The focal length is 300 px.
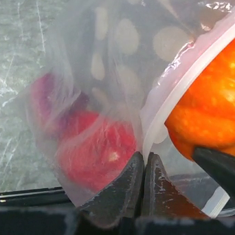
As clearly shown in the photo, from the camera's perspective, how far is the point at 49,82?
378mm

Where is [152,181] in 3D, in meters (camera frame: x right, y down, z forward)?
(0.012, 0.022, 0.101)

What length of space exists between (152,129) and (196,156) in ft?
0.123

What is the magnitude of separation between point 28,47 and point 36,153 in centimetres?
13.3

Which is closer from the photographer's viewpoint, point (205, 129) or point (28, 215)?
point (28, 215)

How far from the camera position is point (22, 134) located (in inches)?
15.22

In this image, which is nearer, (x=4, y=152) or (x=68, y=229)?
(x=68, y=229)

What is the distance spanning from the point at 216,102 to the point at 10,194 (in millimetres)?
317

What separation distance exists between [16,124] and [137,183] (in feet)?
1.025

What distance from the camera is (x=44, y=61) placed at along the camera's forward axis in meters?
0.394

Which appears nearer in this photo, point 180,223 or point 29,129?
point 180,223

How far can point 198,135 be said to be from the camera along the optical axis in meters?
0.146

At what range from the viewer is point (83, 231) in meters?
0.039

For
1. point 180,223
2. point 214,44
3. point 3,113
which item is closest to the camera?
point 180,223

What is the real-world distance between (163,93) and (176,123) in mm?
26

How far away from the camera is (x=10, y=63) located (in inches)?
15.04

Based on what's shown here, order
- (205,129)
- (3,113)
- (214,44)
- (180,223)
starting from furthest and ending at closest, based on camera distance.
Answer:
(3,113), (205,129), (214,44), (180,223)

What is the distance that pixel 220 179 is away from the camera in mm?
146

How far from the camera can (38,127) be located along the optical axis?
0.376 meters

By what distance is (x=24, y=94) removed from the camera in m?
0.387

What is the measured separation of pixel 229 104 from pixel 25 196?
317 millimetres

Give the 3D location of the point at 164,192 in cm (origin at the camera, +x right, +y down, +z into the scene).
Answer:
(1.5, 2.3, 9.0)

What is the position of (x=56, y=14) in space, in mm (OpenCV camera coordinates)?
(-77, -132, 398)
